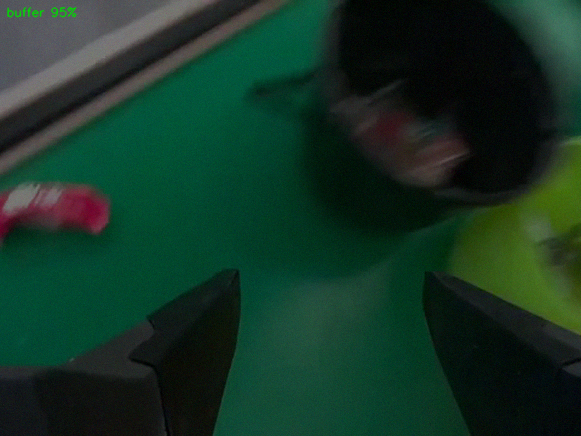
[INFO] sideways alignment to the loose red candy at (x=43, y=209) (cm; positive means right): -19.4
